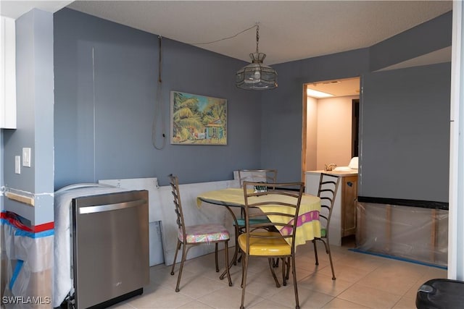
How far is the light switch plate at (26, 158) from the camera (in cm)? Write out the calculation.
Opposite edges: (26, 147), (26, 167)
True span ≈ 13.2 cm
Span in the image = 167 - 147 = 20 px
Focal length ≈ 330 px
Depth = focal length · true span / span in the image = 330 · 13.2 / 20 = 217.8 cm
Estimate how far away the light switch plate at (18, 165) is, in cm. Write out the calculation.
Opposite edges: (17, 155), (17, 174)
True span ≈ 13.3 cm
Span in the image = 174 - 155 = 19 px
Depth = focal length · true span / span in the image = 330 · 13.3 / 19 = 231.0 cm
